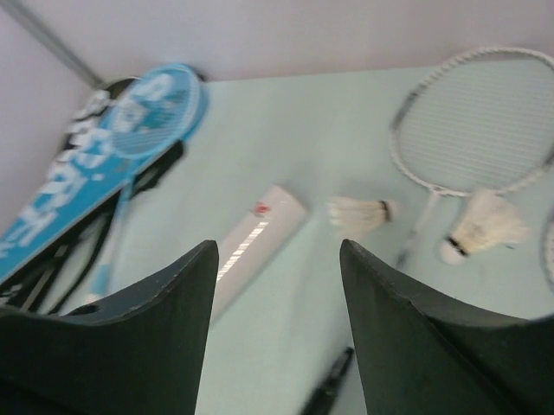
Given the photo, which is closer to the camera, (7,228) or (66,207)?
(66,207)

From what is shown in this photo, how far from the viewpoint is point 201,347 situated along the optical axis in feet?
0.397

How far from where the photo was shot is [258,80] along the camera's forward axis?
64.6cm

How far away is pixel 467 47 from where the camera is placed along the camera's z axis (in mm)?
475

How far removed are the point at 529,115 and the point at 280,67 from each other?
400mm

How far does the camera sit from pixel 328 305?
0.396 meters

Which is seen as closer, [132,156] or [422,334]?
[422,334]

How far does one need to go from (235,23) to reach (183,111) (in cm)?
18.4

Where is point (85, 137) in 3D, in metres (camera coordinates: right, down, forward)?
(-0.448, -0.164, 0.769)

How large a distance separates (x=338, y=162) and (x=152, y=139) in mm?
365

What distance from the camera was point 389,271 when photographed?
0.345 feet

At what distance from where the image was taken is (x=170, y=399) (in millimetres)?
88

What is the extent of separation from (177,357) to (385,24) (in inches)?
20.75

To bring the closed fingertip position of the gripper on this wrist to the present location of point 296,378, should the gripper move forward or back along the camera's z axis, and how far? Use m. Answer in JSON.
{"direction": "forward", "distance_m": 0.224}

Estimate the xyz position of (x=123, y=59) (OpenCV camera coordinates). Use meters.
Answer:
(-0.364, -0.348, 0.775)

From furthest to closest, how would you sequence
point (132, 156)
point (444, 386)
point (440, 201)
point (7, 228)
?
1. point (7, 228)
2. point (132, 156)
3. point (440, 201)
4. point (444, 386)

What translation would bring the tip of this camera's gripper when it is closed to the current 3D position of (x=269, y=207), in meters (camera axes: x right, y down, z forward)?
(-0.012, -0.019, 0.267)

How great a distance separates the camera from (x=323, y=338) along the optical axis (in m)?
0.381

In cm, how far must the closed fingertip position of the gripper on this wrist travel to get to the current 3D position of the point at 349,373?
26.2

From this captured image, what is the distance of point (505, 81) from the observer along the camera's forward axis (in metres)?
0.441

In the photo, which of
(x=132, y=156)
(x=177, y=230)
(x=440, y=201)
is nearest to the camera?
(x=440, y=201)

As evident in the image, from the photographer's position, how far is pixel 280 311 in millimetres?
415

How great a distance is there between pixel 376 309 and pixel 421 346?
0.096 ft

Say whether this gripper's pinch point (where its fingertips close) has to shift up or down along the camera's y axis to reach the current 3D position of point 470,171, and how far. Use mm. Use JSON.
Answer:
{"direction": "up", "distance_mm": 62}

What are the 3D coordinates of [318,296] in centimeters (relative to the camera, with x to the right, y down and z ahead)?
(4.6, 10.4, 40.6)

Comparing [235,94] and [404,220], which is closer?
[404,220]

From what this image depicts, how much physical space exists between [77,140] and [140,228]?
360 millimetres
